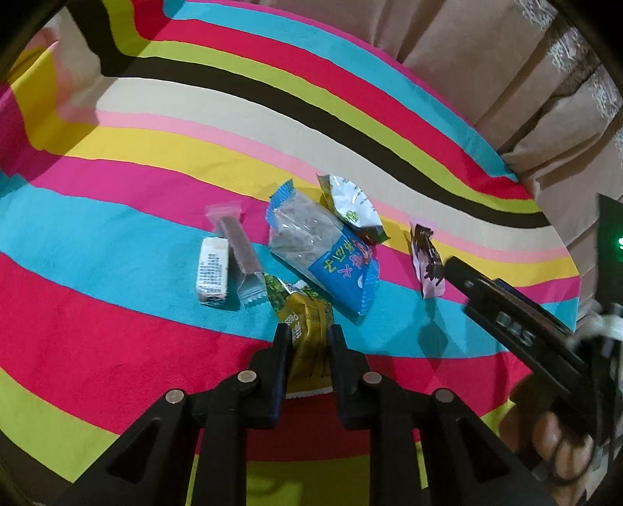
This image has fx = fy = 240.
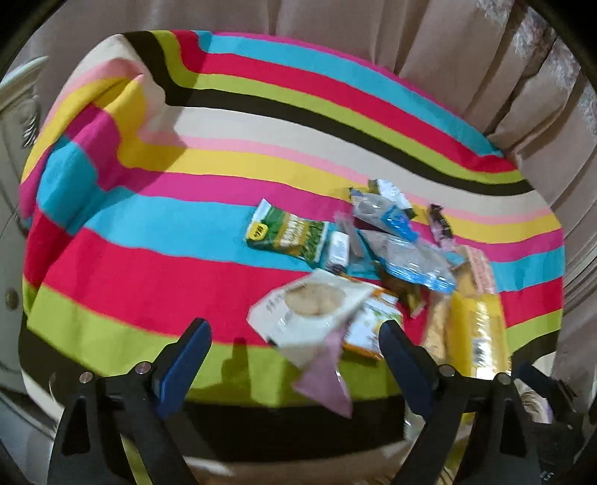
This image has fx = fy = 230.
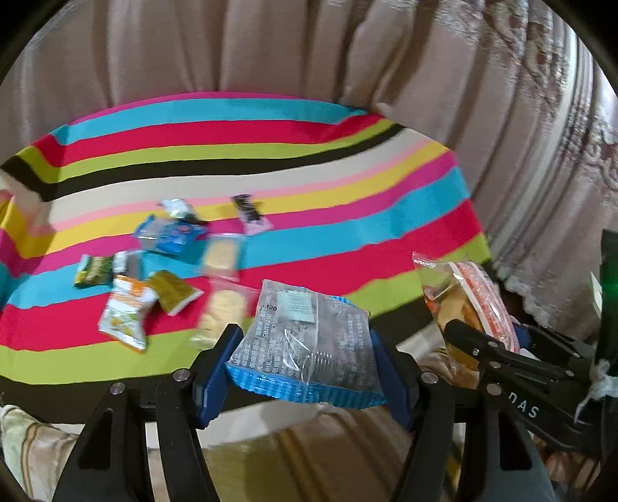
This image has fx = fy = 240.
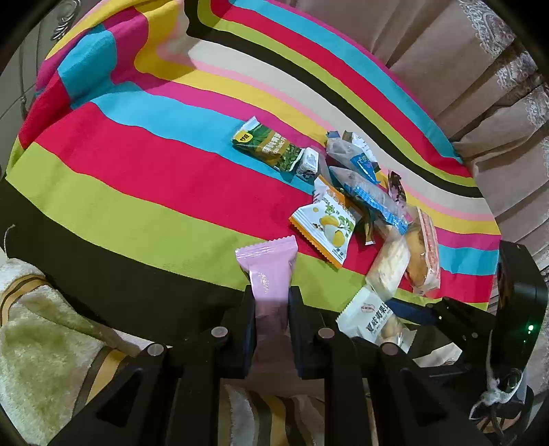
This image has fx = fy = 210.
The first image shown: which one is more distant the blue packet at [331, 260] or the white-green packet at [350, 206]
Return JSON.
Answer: {"answer": "white-green packet"}
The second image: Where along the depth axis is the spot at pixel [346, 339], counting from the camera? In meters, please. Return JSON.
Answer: {"answer_m": 0.143}
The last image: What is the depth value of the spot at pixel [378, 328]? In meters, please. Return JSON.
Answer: {"answer_m": 0.154}
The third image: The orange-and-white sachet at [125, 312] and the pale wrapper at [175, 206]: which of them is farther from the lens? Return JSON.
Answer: {"answer": "pale wrapper"}
